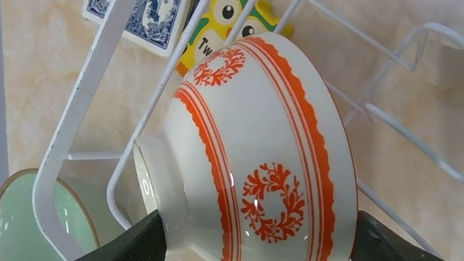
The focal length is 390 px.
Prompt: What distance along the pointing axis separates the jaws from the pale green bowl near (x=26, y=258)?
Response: 5.8 centimetres more.

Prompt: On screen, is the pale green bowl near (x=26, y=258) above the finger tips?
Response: No.

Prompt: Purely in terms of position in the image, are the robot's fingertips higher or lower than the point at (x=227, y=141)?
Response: In the image, the robot's fingertips appear lower than the point at (x=227, y=141).

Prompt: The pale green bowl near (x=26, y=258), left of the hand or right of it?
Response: It's left for the pale green bowl near (x=26, y=258).

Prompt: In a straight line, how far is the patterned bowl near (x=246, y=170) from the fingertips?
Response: Around 3.4 centimetres, I'd say.

